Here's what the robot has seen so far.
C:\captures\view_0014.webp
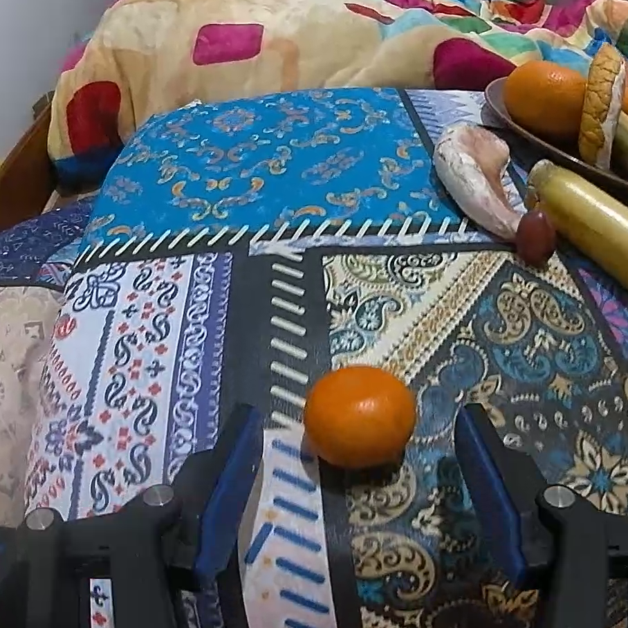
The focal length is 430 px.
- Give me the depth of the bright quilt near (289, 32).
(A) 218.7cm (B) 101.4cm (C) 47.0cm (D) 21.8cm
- C
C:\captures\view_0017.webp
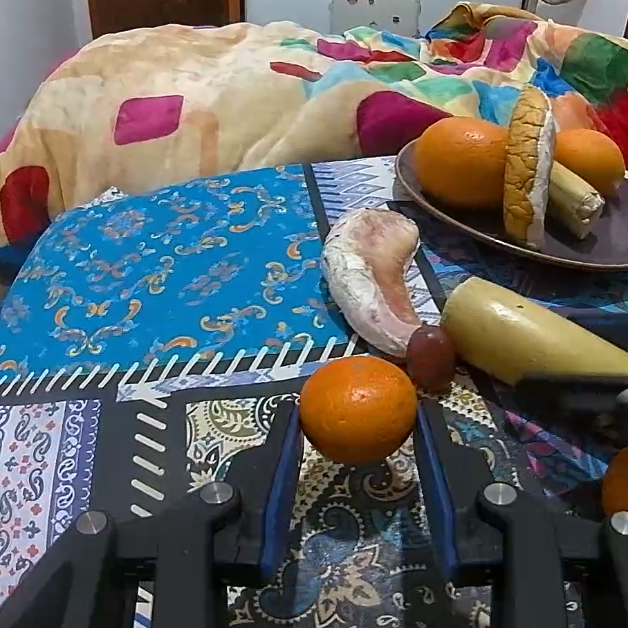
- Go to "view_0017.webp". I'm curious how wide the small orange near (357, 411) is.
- 3.1cm
